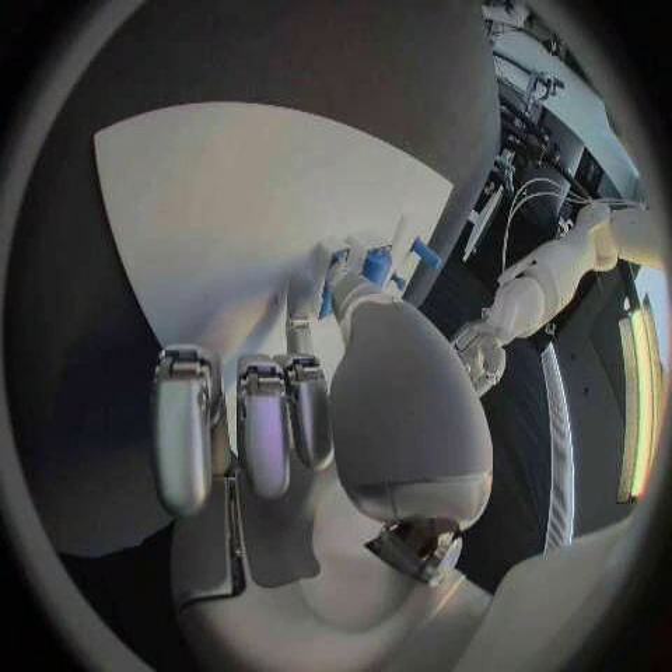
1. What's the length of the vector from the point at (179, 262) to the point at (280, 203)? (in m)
0.057 meters
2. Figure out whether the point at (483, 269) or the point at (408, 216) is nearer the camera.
The point at (408, 216)
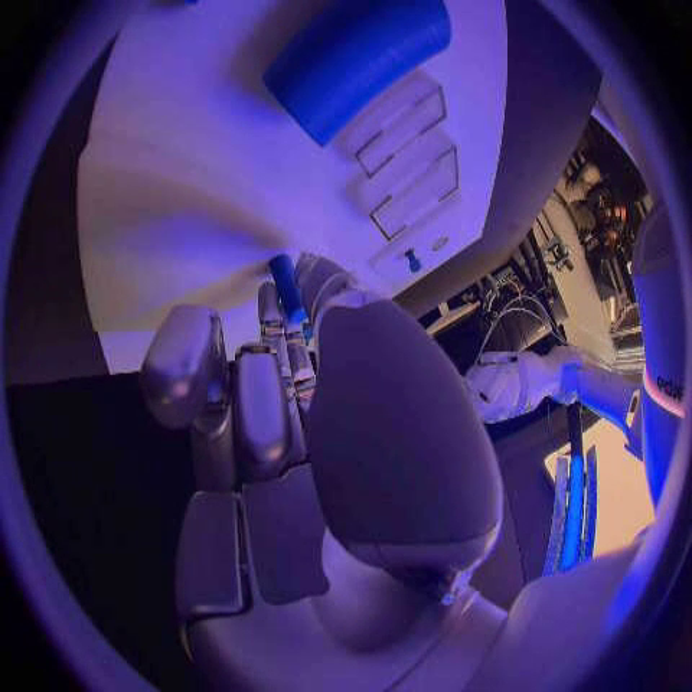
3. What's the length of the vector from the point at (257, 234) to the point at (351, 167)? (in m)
0.070 meters
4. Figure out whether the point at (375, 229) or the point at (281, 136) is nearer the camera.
The point at (281, 136)
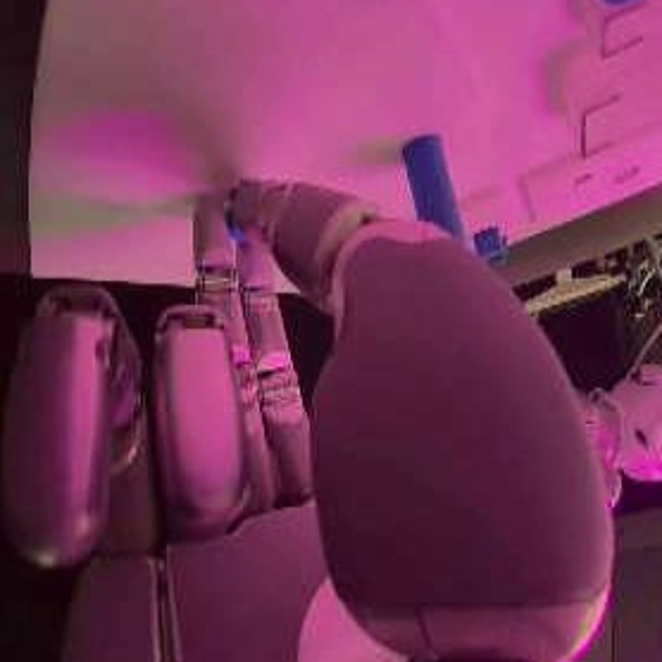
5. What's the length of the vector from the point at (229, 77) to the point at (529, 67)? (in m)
0.114 meters
